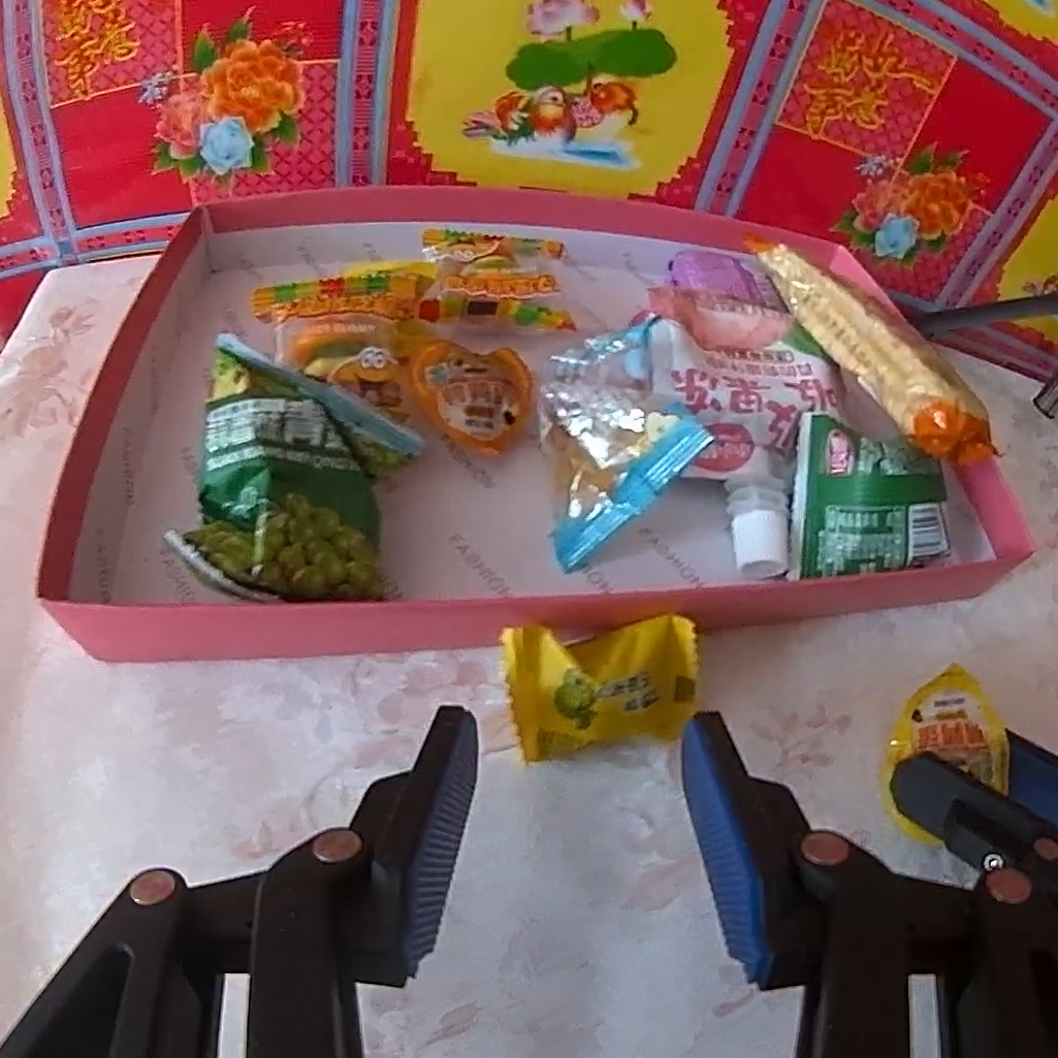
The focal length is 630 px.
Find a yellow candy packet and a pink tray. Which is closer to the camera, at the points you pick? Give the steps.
Yellow candy packet: pixel (632, 680), depth: about 13.0 cm
Pink tray: pixel (116, 630), depth: about 10.8 cm
Comparison: 10.8 < 13.0
Closer to the camera: pink tray
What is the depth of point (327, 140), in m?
0.187
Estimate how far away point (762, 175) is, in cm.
21.6
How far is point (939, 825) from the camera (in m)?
0.125
